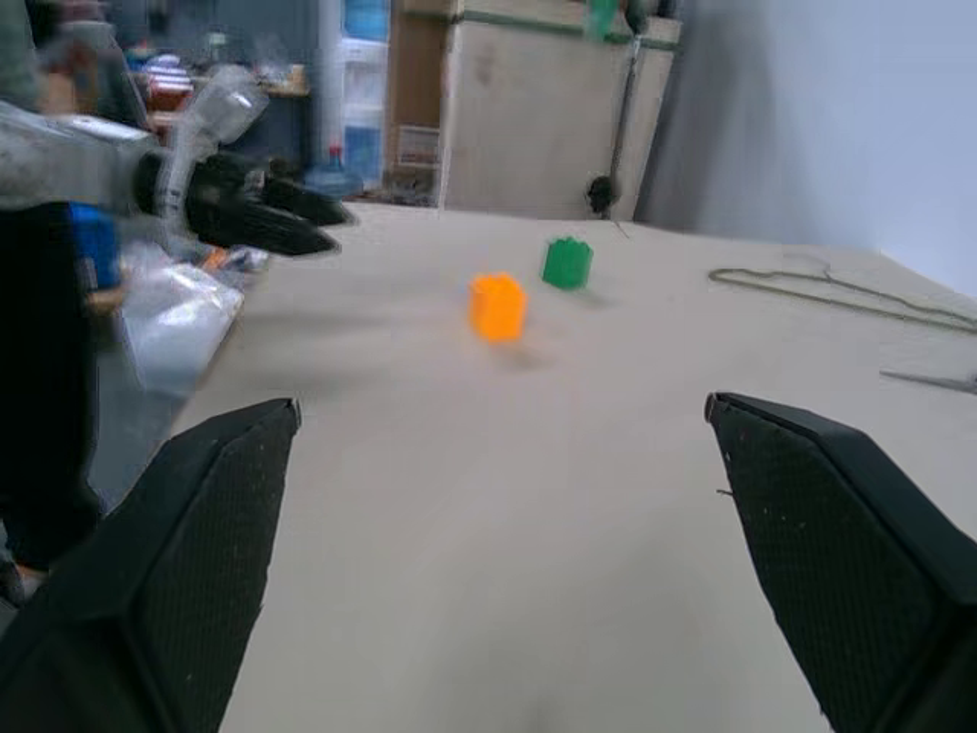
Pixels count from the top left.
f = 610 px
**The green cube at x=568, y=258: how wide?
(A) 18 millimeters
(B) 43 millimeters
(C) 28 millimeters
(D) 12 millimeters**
B

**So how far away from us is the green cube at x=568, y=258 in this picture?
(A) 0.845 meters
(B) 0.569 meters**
B

